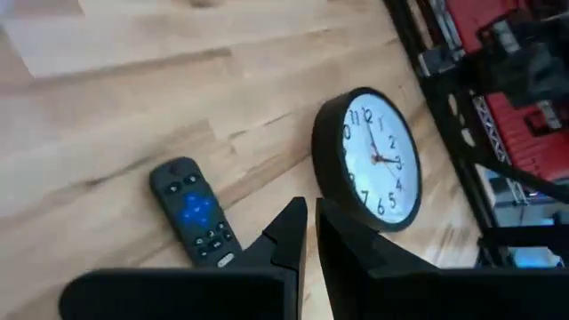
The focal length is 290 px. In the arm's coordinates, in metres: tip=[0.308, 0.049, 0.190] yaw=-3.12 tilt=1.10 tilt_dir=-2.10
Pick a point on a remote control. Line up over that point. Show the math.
Remote control: pixel (182, 191)
Where the gripper would land: (126, 270)
Gap right in the picture ≈ 0.020 m
Gap up in the picture ≈ 0.066 m
Picture right, in the arm's axes = (cos(yaw), sin(yaw)) = (cos(-3.12), sin(-3.12)) = (-1.000, -0.022)
Picture up, in the arm's axes = (-sin(yaw), cos(yaw)) = (0.022, -1.000)
Move = gap right × picture right + gap up × picture up = 0.020 × (-1.000, -0.022) + 0.066 × (0.022, -1.000) = (-0.019, -0.066) m
New position = tip + move = (0.308, 0.049) + (-0.019, -0.066) = (0.289, -0.017) m
Length of the move = √((-0.019)² + (-0.066)²) = 0.069 m
Lined up before the move (within 0.02 m)? 0.069 ≥ 0.02, so no
